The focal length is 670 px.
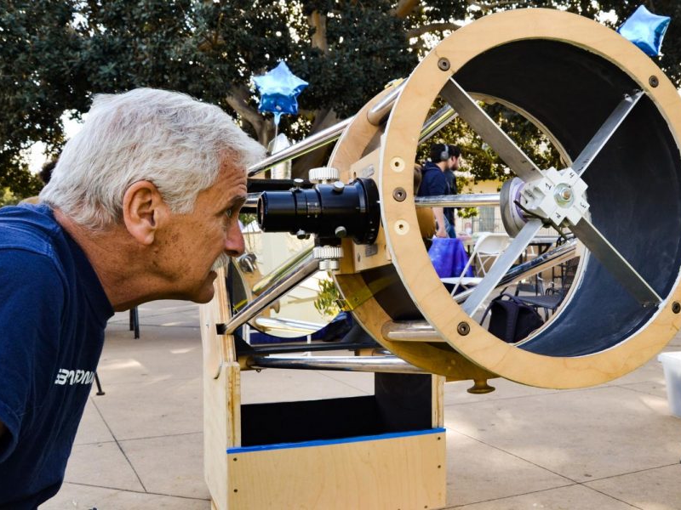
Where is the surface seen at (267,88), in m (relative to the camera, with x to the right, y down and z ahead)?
(-0.84, -1.92, 7.68)

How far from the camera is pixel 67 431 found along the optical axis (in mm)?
1159

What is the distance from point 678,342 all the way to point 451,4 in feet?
26.7

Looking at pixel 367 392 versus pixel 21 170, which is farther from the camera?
pixel 21 170

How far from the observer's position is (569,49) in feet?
3.58

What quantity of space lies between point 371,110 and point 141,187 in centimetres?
47

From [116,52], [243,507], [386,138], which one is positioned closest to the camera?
[386,138]

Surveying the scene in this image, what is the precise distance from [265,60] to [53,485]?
32.8 ft

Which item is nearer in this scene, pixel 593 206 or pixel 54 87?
pixel 593 206

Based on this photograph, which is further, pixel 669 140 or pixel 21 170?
pixel 21 170

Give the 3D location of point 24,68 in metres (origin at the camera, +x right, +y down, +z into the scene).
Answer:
(-4.81, -2.84, 10.10)

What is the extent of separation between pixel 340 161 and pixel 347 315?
1.37 metres

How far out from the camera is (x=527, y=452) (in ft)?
10.4

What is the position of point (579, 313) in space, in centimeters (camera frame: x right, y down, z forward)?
(44, 11, 124)

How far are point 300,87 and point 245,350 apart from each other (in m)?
6.50

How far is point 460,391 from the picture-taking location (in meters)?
4.38

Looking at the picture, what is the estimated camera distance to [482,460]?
3.08m

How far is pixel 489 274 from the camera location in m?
1.03

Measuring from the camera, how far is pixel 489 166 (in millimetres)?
14830

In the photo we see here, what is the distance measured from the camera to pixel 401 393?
2656 mm

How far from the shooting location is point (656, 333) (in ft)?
3.36

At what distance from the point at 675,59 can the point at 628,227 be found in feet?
37.3

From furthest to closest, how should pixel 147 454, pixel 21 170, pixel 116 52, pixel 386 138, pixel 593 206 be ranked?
pixel 21 170, pixel 116 52, pixel 147 454, pixel 593 206, pixel 386 138
